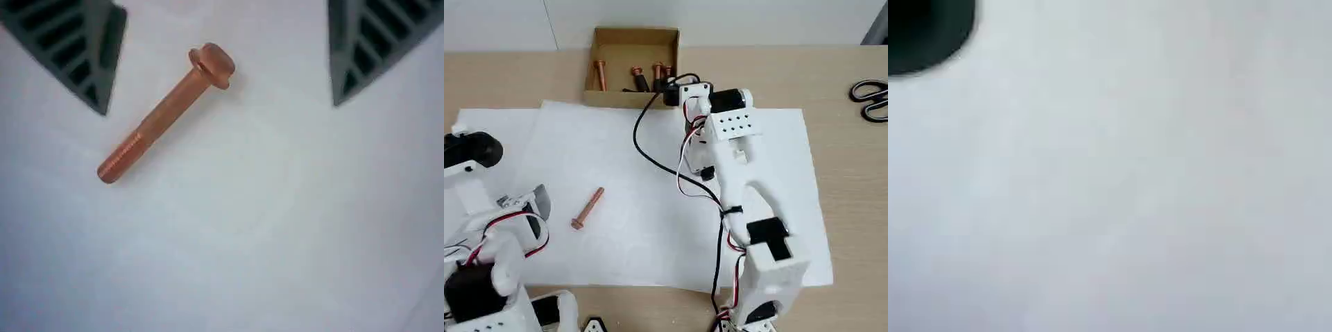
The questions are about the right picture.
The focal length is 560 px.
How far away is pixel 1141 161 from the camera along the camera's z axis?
21.0 cm

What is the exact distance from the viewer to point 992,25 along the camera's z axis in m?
0.186

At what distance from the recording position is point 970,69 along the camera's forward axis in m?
0.195

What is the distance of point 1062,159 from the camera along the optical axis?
0.211 metres
